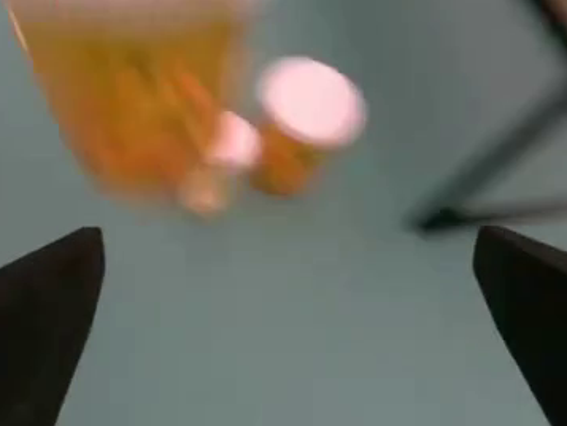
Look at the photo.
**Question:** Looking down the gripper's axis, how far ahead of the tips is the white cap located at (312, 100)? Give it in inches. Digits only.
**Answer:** 5.3

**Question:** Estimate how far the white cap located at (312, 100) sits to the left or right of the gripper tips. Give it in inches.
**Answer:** 0.9 to the right

